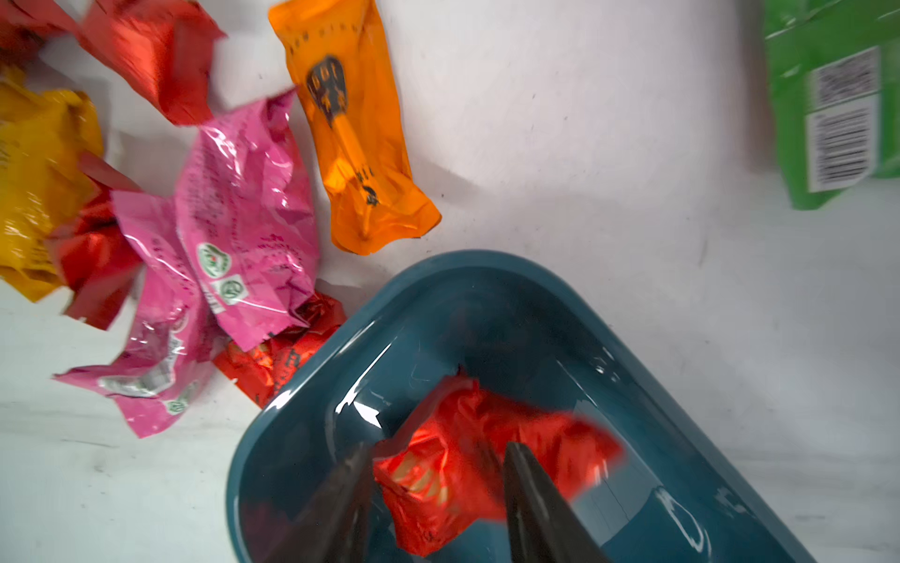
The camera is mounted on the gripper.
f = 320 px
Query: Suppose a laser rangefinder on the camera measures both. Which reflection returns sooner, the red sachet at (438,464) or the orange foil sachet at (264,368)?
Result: the red sachet
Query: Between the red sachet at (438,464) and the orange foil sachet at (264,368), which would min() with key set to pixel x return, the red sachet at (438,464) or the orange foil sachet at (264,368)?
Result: the orange foil sachet
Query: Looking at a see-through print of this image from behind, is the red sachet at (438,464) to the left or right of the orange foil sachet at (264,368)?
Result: left
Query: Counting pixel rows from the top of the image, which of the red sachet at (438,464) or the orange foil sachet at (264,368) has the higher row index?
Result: the red sachet
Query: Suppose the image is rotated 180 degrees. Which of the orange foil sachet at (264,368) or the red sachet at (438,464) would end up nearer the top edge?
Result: the red sachet
